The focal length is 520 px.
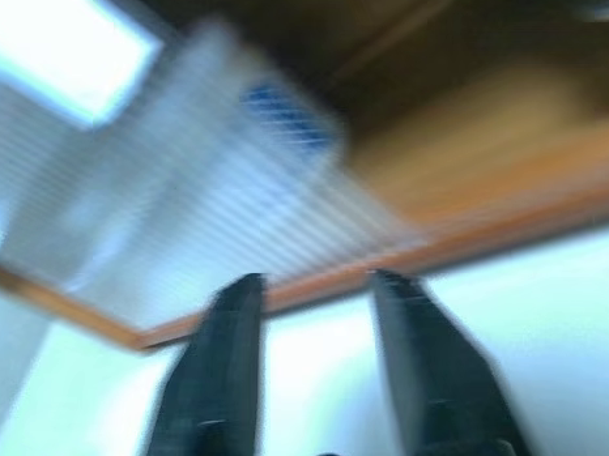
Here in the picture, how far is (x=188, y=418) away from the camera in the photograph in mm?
68

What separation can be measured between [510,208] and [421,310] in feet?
0.31

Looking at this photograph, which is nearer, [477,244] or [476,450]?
[476,450]

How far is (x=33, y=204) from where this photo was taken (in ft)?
0.69

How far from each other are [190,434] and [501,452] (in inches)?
1.53

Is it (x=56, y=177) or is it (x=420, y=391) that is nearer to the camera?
(x=420, y=391)

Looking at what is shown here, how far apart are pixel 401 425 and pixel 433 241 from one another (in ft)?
0.39

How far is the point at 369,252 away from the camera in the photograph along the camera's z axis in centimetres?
20.3

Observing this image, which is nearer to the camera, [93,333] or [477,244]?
[477,244]

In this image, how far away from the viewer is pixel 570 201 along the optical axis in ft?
0.51

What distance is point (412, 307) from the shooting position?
0.09m

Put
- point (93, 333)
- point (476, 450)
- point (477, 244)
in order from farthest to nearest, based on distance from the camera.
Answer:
point (93, 333)
point (477, 244)
point (476, 450)

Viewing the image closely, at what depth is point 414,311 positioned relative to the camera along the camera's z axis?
8.8 cm

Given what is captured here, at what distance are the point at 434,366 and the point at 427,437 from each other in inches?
0.44

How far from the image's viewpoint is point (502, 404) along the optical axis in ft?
0.23

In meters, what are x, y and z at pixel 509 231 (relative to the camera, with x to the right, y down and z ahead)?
(0.063, 0.001, 0.166)

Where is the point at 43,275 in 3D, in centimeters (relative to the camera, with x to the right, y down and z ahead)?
(-13.6, 2.4, 25.8)

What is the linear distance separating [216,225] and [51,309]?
0.14 metres

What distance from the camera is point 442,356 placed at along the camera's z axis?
79 mm

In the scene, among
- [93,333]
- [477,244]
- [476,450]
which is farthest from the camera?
[93,333]

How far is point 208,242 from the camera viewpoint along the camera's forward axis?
0.707 ft

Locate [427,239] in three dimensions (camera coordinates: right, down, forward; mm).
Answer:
(44, 4, 189)
